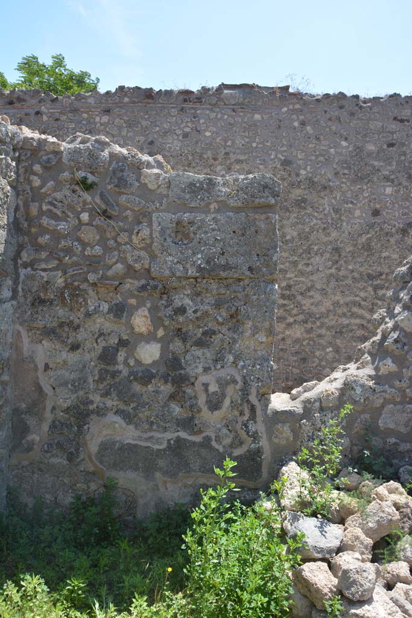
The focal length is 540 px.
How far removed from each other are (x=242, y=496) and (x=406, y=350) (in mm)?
1300

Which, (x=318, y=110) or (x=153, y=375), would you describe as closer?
(x=153, y=375)

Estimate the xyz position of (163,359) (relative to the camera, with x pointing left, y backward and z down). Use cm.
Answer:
(26, -324, 31)

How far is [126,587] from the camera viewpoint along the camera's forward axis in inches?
100

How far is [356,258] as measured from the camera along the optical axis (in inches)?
270

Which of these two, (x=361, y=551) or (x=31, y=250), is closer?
(x=361, y=551)

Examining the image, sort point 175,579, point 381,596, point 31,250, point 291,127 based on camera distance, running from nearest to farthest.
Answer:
point 381,596, point 175,579, point 31,250, point 291,127

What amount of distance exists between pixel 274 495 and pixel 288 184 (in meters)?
4.68

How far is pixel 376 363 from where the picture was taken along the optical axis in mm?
3242

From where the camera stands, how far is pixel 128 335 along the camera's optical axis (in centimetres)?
324

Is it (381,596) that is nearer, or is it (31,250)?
(381,596)

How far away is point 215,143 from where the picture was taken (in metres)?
6.86

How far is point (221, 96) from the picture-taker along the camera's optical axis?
6.83 meters

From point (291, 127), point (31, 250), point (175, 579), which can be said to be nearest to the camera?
point (175, 579)

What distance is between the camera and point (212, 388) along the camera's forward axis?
3.22 metres

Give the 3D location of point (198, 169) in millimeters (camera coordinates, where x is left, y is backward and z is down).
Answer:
(101, -6906, -1787)

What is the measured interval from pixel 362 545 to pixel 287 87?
591cm

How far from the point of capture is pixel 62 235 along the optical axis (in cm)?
321

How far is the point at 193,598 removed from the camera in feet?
7.88

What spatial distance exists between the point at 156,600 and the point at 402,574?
1.11 metres

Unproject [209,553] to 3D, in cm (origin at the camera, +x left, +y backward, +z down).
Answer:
(-1, -238, 108)

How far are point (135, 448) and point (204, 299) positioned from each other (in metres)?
0.98

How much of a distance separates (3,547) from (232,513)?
48.0 inches
